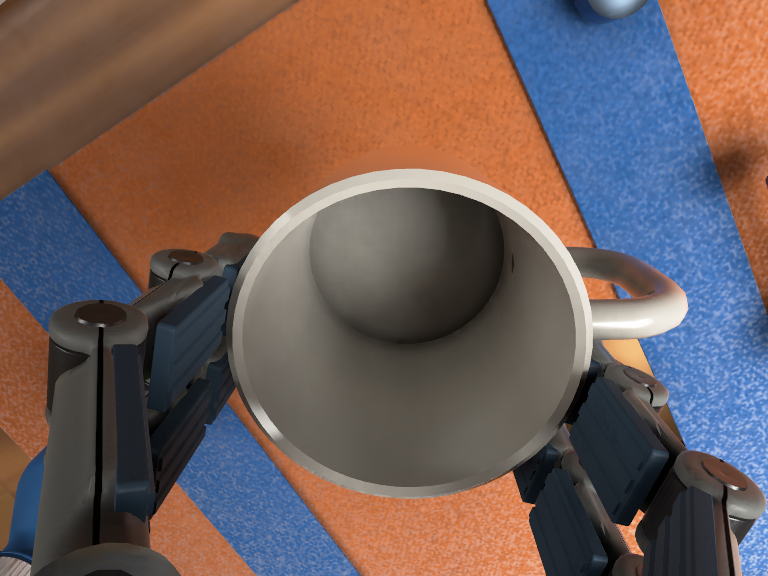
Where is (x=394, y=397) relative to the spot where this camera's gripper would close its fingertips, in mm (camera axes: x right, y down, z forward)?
(1, 15, 33)

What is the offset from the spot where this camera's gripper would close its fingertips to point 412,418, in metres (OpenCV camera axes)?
(0.007, 0.020, 0.022)

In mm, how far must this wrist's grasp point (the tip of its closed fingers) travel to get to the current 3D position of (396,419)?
30

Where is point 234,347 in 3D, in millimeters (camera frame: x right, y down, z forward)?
(-37, 15, 126)

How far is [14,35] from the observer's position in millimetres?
381

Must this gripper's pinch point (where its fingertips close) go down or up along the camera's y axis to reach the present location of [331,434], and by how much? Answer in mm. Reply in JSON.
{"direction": "down", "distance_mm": 20}

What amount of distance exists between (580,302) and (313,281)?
11.7cm

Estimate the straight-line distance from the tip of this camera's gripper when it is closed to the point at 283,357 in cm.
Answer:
3.5

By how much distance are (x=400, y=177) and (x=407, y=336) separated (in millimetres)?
116

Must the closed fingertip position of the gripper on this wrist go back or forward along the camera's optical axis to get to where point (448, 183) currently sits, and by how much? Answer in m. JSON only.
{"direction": "back", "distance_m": 0.037}

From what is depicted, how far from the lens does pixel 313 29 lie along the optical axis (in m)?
0.364

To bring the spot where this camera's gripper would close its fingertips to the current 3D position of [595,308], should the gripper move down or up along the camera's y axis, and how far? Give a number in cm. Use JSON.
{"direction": "up", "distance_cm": 1.8}

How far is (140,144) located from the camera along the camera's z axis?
398 mm

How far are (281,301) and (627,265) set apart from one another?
0.368ft

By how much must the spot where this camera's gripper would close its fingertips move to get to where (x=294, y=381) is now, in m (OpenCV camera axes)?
(-0.030, 0.005, 0.009)

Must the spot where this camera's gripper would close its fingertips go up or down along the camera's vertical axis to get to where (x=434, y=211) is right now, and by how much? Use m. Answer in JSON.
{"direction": "up", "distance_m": 0.053}

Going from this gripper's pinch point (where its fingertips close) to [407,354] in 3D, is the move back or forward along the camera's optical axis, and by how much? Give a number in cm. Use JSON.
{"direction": "forward", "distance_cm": 6.3}

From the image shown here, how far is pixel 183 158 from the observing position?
1.313 feet

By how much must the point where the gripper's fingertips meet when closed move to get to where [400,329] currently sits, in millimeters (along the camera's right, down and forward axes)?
(4, -6, 69)

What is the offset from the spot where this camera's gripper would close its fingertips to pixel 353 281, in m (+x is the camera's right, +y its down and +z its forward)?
(-0.015, -0.026, 0.063)
